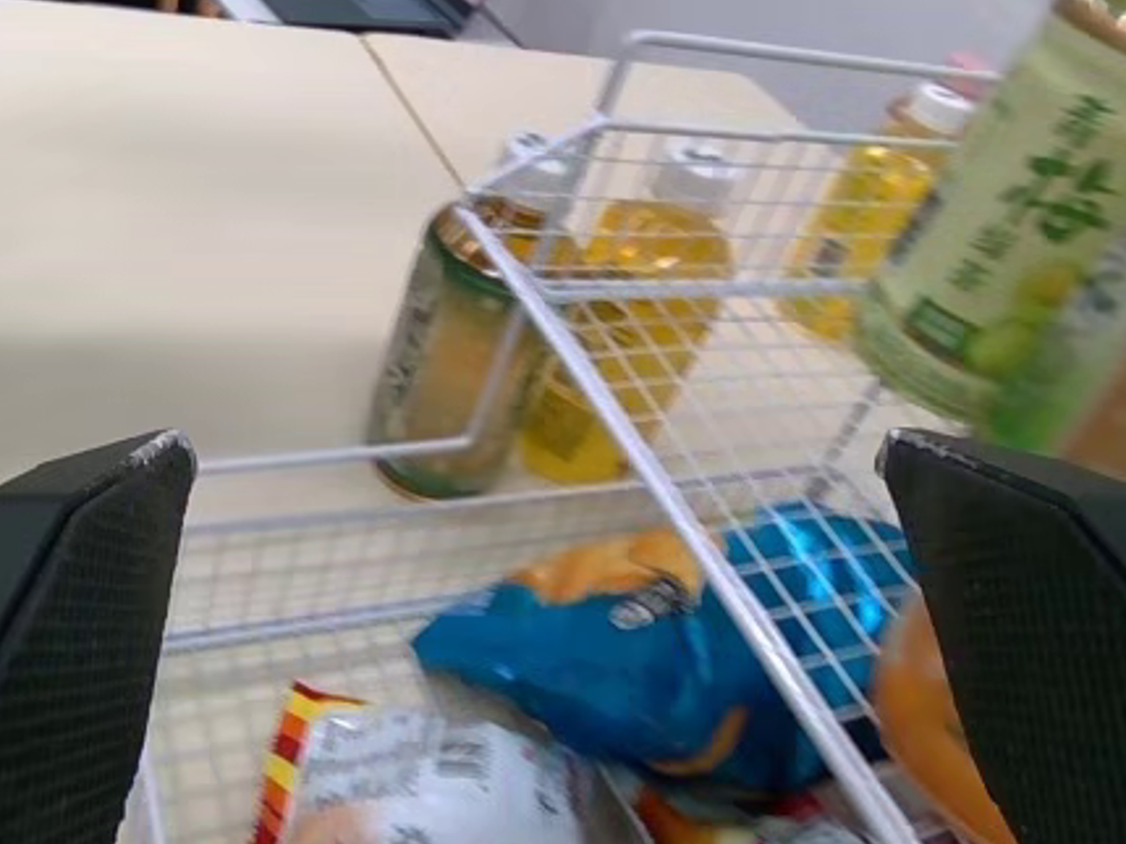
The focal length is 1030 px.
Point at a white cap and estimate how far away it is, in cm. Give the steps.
Position in the image: (697, 179)
Opposite edges: (661, 163), (736, 184)
Size in pixels = sqrt((736 - 661)^2 + (184 - 163)^2) = 78 px
Physical size: about 2.8 cm
Depth = focal length * physical size / size in pixels = 1030 * 2.8 / 78 = 37.0 cm
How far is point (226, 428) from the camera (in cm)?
41.1
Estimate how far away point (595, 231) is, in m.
0.388
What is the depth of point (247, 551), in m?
0.364
